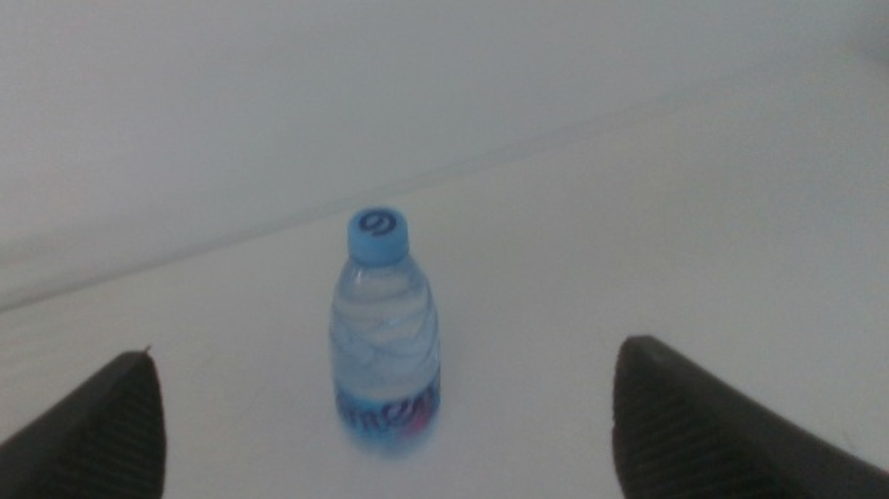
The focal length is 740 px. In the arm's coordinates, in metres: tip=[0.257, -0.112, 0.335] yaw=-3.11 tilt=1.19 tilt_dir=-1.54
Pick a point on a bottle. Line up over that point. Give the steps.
Bottle: pixel (385, 347)
Where the gripper would land: below the picture
Gap right in the picture: about 0.002 m
Gap up in the picture: about 0.185 m
Picture right, in the arm's axes = (cos(yaw), sin(yaw)) = (cos(-3.11), sin(-3.11)) = (-1.000, -0.032)
Picture up, in the arm's axes = (-sin(yaw), cos(yaw)) = (0.032, -1.000)
Move = gap right * picture right + gap up * picture up = 0.002 * (-1.000, -0.032) + 0.185 * (0.032, -1.000) = (0.004, -0.185) m
Target = tip + move = (0.257, -0.112) + (0.004, -0.185) = (0.261, -0.297) m
Distance to move = sqrt(0.004^2 + (-0.185)^2) = 0.185 m
Lined up before moving (within 0.02 m)? 0.185 >= 0.02, so no
